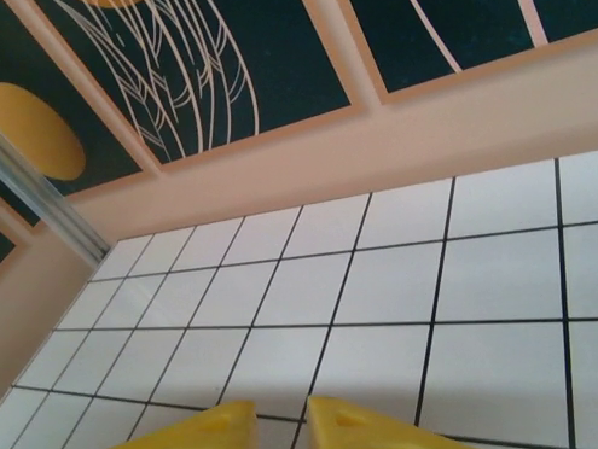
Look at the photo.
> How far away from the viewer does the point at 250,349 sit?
49.5cm
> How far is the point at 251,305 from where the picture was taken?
54.6cm
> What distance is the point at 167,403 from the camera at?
49.1cm
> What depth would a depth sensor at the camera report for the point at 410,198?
55.4cm
